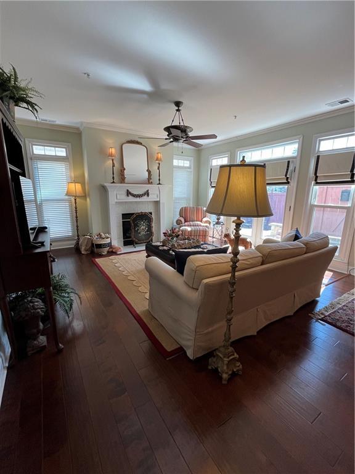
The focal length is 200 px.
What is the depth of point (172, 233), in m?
3.910
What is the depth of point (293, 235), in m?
2.768
